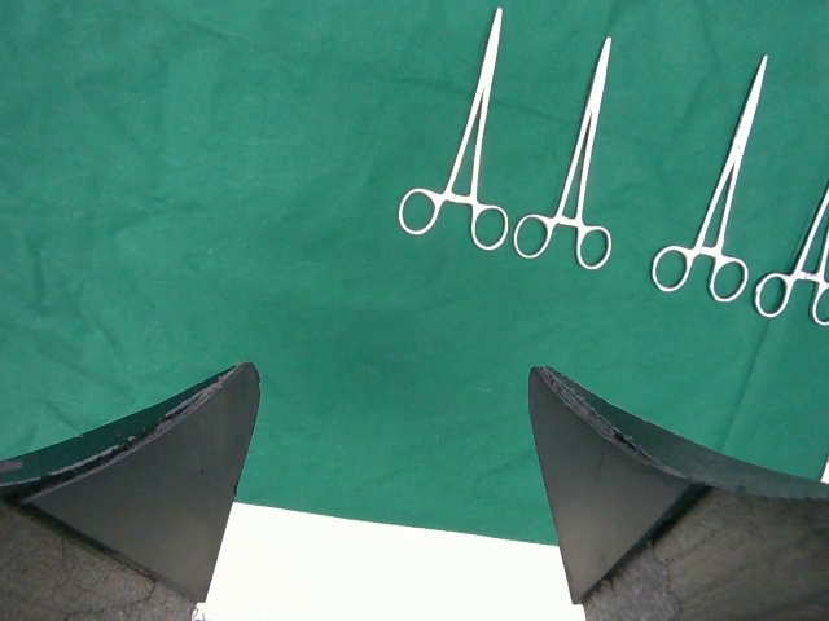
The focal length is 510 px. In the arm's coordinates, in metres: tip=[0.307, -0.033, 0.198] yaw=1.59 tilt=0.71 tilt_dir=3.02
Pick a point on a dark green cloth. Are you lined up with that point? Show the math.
Dark green cloth: at (211, 161)
Spot straight below the gripper: (374, 292)
Gap right in the picture ≈ -0.095 m
Gap up in the picture ≈ 0.079 m
Picture right, in the arm's axes = (cos(yaw), sin(yaw)) = (cos(1.59), sin(1.59)) = (-0.019, 1.000)
Picture up, in the arm's axes = (-sin(yaw), cos(yaw)) = (-1.000, -0.019)
Move = gap right × picture right + gap up × picture up = -0.095 × (-0.019, 1.000) + 0.079 × (-1.000, -0.019) = (-0.077, -0.097) m
Target = tip + move = (0.307, -0.033) + (-0.077, -0.097) = (0.230, -0.130) m
Length of the move = √((-0.077)² + (-0.097)²) = 0.124 m
Lined up (within 0.02 m)? 0.124 ≥ 0.02, so no
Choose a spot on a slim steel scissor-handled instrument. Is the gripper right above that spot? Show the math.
Slim steel scissor-handled instrument: at (729, 175)
Spot straight below the gripper: (374, 292)
Gap right in the picture ≈ 0.236 m
Gap up in the picture ≈ 0.077 m
Picture right, in the arm's axes = (cos(yaw), sin(yaw)) = (cos(1.59), sin(1.59)) = (-0.019, 1.000)
Picture up, in the arm's axes = (-sin(yaw), cos(yaw)) = (-1.000, -0.019)
Move = gap right × picture right + gap up × picture up = 0.236 × (-0.019, 1.000) + 0.077 × (-1.000, -0.019) = (-0.081, 0.235) m
Target = tip + move = (0.307, -0.033) + (-0.081, 0.235) = (0.226, 0.202) m
Length of the move = √((-0.081)² + 0.235²) = 0.249 m
Lined up (within 0.02 m)? 0.249 ≥ 0.02, so no
